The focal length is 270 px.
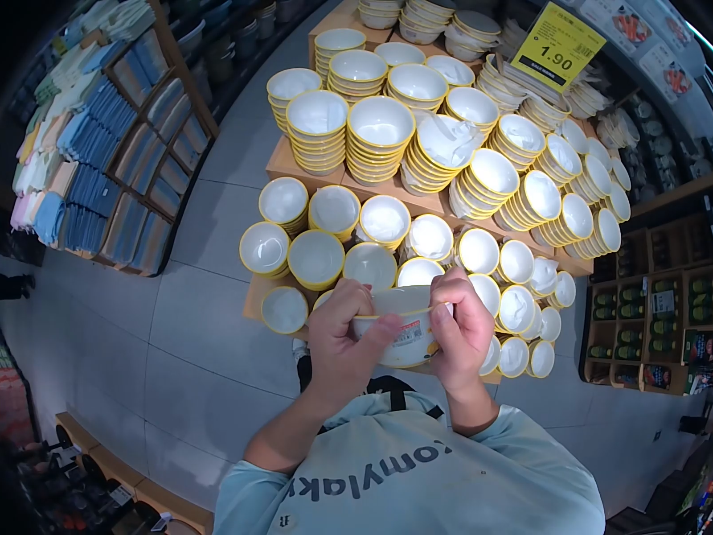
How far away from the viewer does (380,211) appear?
63.8cm

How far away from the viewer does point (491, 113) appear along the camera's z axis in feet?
1.566

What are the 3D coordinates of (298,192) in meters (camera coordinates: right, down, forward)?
(-0.148, -0.190, 0.664)

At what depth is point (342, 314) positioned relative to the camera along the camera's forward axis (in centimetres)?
23.1

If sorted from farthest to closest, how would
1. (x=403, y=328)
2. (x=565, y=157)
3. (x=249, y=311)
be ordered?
(x=249, y=311) → (x=565, y=157) → (x=403, y=328)

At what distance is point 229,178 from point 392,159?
162.1 centimetres

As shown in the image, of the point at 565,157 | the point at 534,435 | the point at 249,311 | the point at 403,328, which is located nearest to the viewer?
the point at 403,328

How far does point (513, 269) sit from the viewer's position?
671 mm

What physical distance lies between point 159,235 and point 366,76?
157.1 cm

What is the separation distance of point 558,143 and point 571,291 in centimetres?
49.7

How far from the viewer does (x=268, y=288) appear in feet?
2.364

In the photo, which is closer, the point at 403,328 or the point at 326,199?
the point at 403,328

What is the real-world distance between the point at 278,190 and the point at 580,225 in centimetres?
76.7

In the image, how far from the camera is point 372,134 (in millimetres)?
488

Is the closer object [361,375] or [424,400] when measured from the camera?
[361,375]

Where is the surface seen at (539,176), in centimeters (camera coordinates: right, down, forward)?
(40.8, -21.6, 49.2)

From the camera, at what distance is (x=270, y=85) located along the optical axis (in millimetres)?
475

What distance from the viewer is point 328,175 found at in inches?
23.99

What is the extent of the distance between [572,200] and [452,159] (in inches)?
14.18

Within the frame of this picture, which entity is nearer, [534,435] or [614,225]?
[534,435]

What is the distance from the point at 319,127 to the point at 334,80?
10.9 centimetres

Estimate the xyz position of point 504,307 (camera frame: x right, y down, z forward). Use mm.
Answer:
(381, 99, 626)

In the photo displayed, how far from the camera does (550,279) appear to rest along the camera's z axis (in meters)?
0.666
